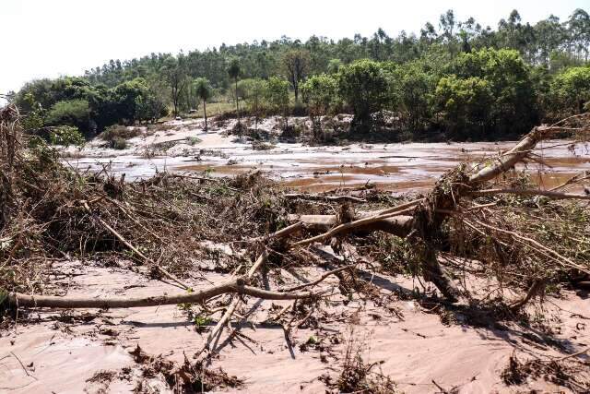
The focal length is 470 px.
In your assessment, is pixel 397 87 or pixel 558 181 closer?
pixel 558 181

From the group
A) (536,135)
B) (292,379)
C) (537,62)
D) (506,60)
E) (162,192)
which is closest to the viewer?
(292,379)

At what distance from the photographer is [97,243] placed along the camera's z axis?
6.52 meters

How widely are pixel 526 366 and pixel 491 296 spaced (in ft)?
6.31

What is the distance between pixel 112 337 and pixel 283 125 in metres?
44.0

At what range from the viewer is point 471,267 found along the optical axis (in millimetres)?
6137

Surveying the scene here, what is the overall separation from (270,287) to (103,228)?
246 cm

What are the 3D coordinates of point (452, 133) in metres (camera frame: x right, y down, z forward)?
(13.74, -5.56, 41.03)

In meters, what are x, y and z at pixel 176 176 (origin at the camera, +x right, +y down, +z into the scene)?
(-2.37, -0.41, 9.40)

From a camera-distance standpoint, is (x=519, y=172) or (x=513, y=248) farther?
(x=519, y=172)

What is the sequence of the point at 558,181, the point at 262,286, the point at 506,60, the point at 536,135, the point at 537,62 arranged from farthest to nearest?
the point at 537,62
the point at 506,60
the point at 558,181
the point at 262,286
the point at 536,135

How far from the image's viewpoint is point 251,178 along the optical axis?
9.15 meters

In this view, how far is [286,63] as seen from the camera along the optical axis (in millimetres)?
62781

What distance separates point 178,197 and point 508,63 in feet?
127

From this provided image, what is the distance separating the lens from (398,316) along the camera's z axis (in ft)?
16.0

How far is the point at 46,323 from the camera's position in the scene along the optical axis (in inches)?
166

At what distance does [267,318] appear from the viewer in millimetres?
4711

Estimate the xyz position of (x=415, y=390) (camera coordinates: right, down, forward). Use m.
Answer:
(0.90, 1.46, 3.53)

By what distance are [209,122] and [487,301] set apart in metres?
49.9

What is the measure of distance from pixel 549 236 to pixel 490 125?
127 ft

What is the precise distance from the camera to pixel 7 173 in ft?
19.0

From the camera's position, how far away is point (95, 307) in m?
4.41

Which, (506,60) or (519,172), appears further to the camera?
(506,60)
